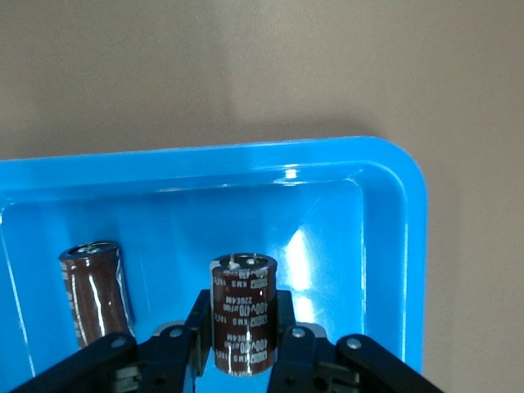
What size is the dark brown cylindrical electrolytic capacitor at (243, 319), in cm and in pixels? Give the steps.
Real size ≈ 4.9 cm
Endpoints: (243, 254), (243, 376)
Size in the image = 376 - 254 = 122 px
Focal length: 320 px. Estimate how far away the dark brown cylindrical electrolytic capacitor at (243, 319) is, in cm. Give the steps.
Depth = focal length * real size / size in the image = 320 * 4.9 / 122 = 12.9 cm
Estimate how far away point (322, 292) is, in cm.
20.5
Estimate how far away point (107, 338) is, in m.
0.111
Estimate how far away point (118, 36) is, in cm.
17.1
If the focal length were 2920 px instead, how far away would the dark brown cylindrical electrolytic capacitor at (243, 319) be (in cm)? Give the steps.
Depth = focal length * real size / size in the image = 2920 * 4.9 / 122 = 117.3 cm
